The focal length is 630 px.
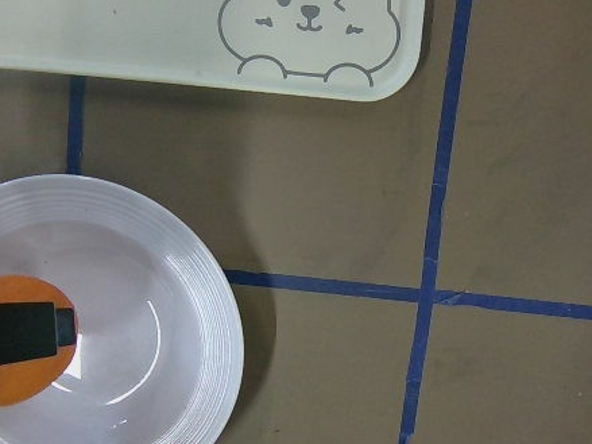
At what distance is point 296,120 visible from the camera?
41.6 cm

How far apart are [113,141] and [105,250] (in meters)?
0.072

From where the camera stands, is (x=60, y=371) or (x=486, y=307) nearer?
(x=60, y=371)

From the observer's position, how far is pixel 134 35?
0.416 metres

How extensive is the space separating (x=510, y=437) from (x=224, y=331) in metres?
0.218

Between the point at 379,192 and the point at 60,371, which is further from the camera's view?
the point at 379,192

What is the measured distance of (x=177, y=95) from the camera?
420 millimetres

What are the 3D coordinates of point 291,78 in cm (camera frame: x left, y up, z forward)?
(0.2, 9.2, 41.2)

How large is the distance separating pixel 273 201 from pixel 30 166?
163mm

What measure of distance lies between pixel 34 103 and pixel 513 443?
0.402m

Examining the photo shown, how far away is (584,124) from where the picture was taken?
1.319 feet

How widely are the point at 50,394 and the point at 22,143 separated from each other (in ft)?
0.563

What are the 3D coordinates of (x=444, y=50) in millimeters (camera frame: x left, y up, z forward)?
(-96, 110, 403)

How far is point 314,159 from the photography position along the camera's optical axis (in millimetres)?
419

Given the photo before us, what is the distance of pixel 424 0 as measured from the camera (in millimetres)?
398

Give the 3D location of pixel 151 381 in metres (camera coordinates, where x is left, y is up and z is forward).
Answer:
(0.100, -0.111, 0.440)

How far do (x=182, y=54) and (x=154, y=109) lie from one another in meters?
0.040

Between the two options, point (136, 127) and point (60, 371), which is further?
point (136, 127)

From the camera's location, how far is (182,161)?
426 millimetres

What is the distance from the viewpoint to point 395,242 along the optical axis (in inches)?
16.61

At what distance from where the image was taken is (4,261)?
42.1cm
